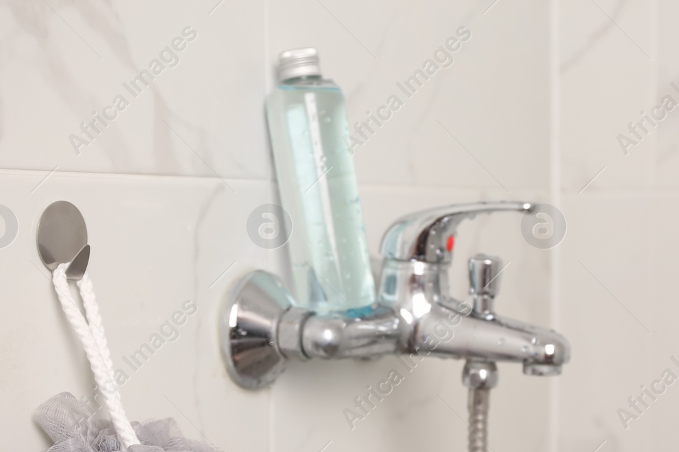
The distance from the bottle of body wash gel near x=319, y=187 to the white rope loop near x=94, y=348 is eighteen centimetres.
From the lens, point x=173, y=348 is about seventy-two centimetres away.
The chrome bath faucet is at a depth of eighty-one centimetres.
The chrome bath faucet near x=395, y=310 and point x=92, y=155 are twenty-three centimetres apart.
In this image, the depth of the white rope loop is roughly sixty-six centimetres.
